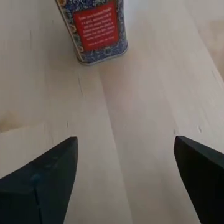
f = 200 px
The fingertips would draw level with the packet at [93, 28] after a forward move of 6.2 cm.
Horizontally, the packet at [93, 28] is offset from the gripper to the left.
